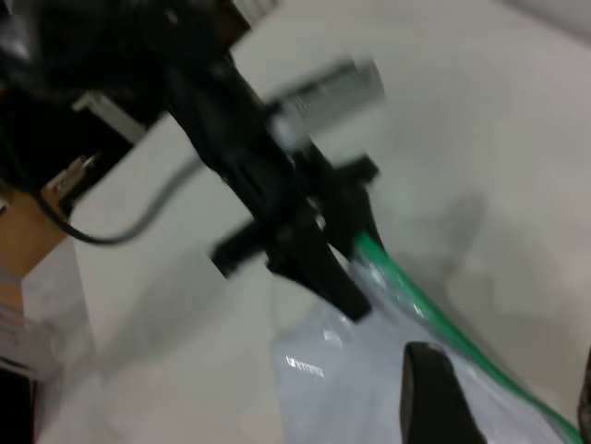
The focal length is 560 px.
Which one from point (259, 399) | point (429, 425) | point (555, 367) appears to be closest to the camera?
point (429, 425)

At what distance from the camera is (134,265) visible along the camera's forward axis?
72.0 cm

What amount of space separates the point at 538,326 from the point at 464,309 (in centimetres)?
5.7

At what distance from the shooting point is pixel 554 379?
1.237ft

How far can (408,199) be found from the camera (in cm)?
52.0

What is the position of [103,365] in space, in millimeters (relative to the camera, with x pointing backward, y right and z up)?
(-662, -218, -163)

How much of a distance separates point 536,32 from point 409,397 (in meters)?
0.515

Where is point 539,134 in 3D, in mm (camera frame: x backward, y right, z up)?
(-475, 209, 77)

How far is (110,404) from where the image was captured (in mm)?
623

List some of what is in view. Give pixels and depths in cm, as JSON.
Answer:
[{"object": "bag", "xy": [351, 388], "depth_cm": 46.1}]

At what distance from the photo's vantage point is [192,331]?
0.603 metres

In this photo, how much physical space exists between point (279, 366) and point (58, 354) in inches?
38.10

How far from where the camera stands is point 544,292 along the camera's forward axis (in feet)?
1.336

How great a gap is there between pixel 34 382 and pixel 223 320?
34.29 inches

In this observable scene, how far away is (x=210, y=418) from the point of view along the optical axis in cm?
53.3

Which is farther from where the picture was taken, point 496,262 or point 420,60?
point 420,60

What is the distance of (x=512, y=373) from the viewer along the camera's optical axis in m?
0.396

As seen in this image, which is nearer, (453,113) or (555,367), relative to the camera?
(555,367)
